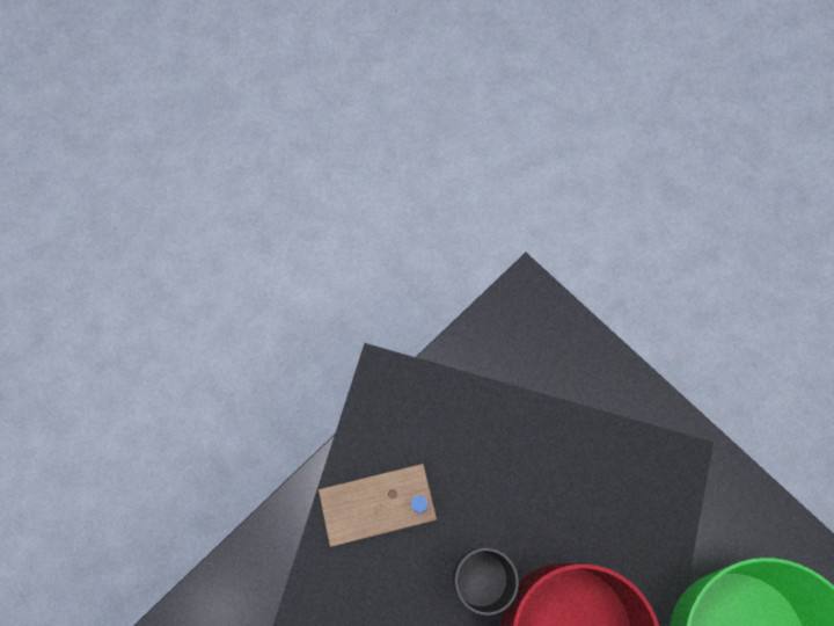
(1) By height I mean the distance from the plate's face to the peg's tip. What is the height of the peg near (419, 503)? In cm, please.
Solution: 2.3
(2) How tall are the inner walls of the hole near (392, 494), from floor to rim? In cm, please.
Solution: 1.2
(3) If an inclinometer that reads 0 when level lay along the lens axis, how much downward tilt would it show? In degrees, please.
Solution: 73
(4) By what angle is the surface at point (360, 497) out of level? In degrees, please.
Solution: 0
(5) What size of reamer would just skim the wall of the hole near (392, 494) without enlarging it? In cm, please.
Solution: 1.2
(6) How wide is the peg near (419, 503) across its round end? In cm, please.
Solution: 1.9
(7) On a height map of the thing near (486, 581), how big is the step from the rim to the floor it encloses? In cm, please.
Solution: 9.2
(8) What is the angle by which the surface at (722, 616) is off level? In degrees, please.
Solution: 0
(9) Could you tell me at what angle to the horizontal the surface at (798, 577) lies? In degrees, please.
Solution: 82
